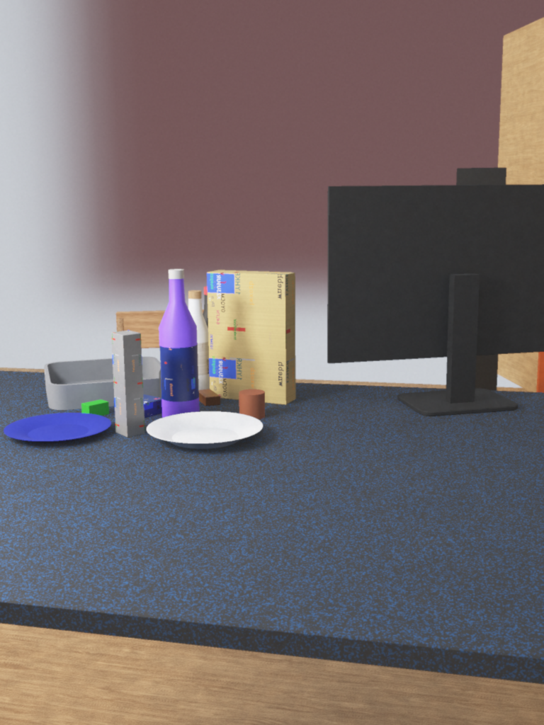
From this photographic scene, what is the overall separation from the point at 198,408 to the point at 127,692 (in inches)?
43.99

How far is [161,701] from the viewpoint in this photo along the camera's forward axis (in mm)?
2366

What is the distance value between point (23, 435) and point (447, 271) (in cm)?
90.6

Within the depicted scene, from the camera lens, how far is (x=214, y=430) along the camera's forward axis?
5.295 feet

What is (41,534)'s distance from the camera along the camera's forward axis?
114.2 centimetres

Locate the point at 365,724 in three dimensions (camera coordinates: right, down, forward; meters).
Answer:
(0.251, 0.968, 2.253)

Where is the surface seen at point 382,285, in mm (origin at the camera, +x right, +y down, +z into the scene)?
(226, -157, 1723)

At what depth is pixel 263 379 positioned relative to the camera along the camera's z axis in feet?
6.011

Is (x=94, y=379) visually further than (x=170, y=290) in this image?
Yes

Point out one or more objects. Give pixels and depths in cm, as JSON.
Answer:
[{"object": "box", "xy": [128, 383], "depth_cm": 157.3}]

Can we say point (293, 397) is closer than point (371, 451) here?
No

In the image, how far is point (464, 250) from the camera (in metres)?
1.747

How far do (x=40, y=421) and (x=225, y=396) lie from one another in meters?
0.415

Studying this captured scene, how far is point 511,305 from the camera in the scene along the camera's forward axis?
1.795 meters

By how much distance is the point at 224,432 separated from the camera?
5.246ft

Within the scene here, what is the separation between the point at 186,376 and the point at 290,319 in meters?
0.269

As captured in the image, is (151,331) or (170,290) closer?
(170,290)

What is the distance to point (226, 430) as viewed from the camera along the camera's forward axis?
5.292 ft
